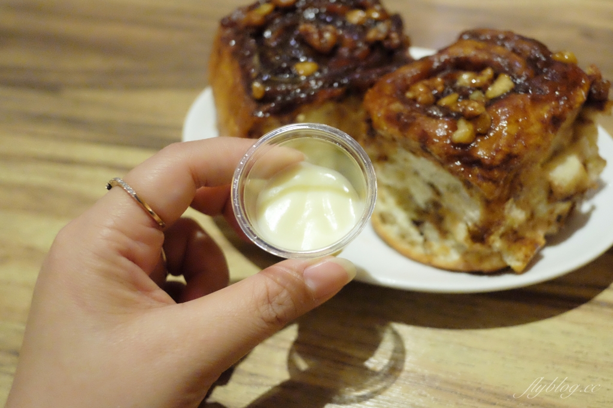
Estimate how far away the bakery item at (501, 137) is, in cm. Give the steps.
Opposite edges: (363, 104), (610, 104)
Physical span ≈ 11.6 cm
Span in the image = 610 - 363 = 247 px
Focal length ≈ 460 px
Depth = focal length × physical span / span in the image = 460 × 11.6 / 247 = 21.6 cm
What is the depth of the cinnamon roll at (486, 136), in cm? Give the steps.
Opposite edges: (363, 105), (609, 105)
Physical span ≈ 11.5 cm
Span in the image = 609 - 363 = 246 px
Depth = focal length × physical span / span in the image = 460 × 11.5 / 246 = 21.5 cm
